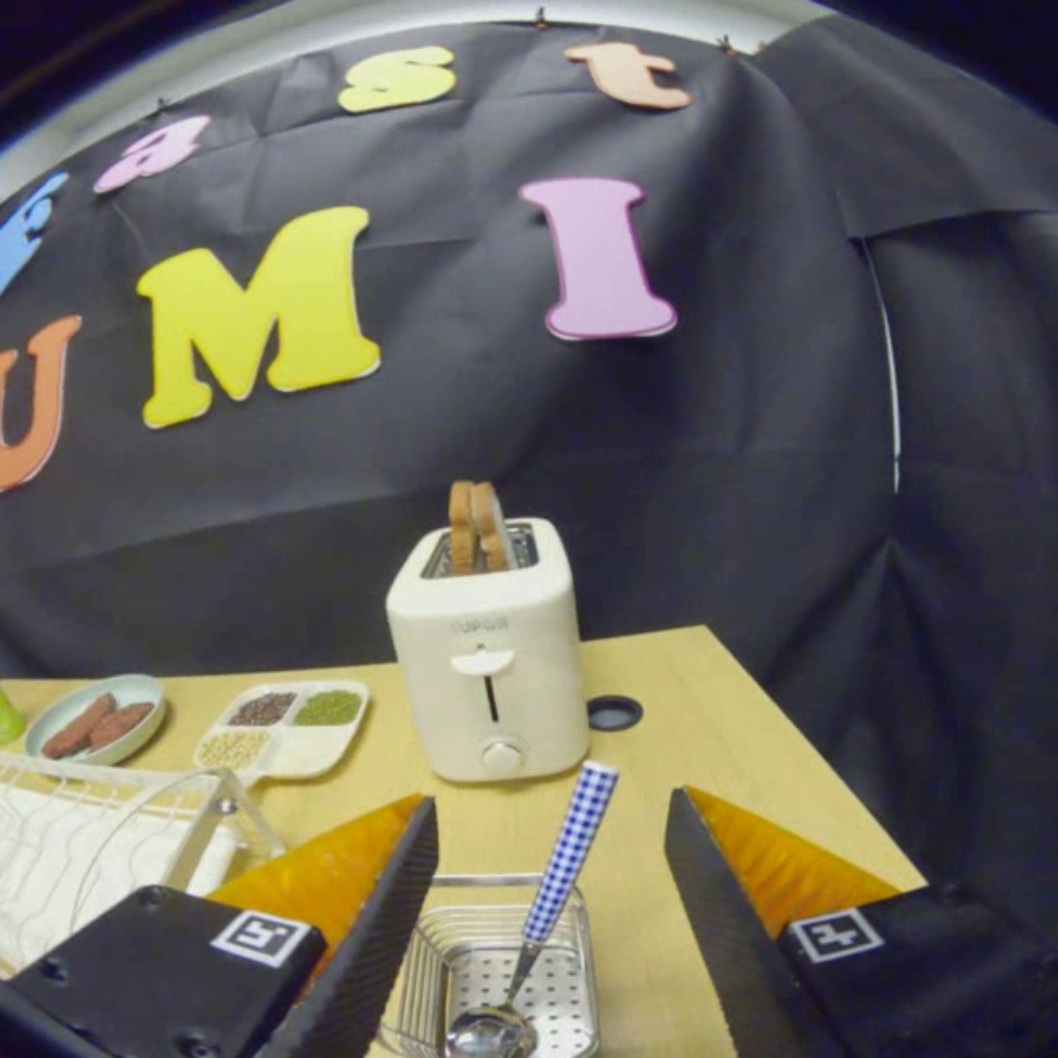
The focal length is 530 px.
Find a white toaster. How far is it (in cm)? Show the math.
Location: (486, 623)
Edge pixels: (398, 664), (579, 640)
Span in the image = sqrt((579 - 398)**2 + (664 - 640)**2) = 183 px
Actual span ~ 11.8 cm
Depth = focal length * actual span / span in the image = 530 * 11.8 / 183 = 34.2 cm
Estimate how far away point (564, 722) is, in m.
0.343
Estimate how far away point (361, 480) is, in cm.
60.3
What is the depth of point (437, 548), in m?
0.423
